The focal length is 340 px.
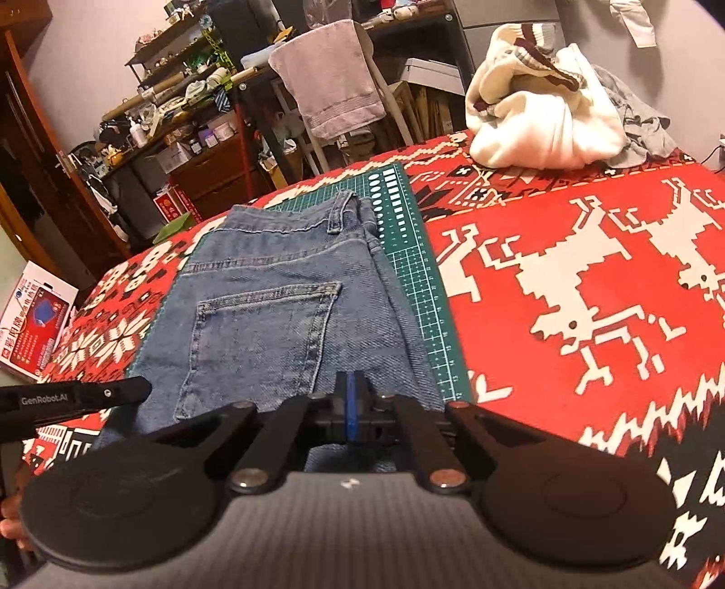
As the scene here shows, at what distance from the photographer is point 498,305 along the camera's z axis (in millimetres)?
184

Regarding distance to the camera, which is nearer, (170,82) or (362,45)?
(362,45)

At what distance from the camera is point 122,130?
1481 mm

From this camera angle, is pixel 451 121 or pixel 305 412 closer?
pixel 305 412

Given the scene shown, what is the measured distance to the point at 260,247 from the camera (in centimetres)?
28.1

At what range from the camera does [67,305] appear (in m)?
1.200

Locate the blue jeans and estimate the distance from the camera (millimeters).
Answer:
[289, 289], 225 millimeters

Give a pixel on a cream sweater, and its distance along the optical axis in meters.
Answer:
(544,123), 0.222 meters

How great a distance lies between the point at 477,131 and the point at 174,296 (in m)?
0.366

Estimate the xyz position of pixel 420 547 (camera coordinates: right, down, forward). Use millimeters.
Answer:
(10, 36, 38)

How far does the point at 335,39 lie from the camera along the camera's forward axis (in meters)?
0.790

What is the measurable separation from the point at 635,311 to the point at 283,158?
1.520 metres

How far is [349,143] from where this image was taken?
4.819 ft

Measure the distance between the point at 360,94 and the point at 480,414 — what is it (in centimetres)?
107.3

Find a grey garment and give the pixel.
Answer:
(642,123)

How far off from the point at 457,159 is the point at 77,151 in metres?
2.358

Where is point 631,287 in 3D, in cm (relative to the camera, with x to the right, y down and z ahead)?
(16.8, -0.6, 14.7)

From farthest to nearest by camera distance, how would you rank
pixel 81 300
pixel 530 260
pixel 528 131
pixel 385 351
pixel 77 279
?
pixel 77 279 > pixel 81 300 > pixel 528 131 > pixel 530 260 > pixel 385 351

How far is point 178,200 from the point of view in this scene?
178.7 centimetres

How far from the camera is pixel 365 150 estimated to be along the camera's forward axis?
4.930 feet
